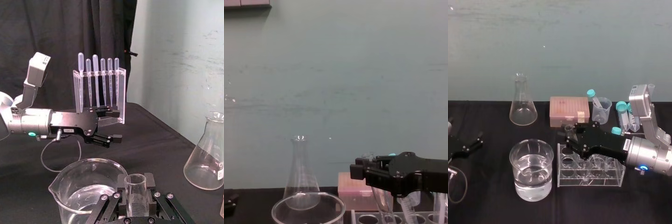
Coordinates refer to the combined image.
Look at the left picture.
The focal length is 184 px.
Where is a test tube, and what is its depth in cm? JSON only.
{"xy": [135, 194], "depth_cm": 14.6}
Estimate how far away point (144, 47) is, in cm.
124.7
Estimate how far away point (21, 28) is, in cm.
100.6
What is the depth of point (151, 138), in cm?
56.6
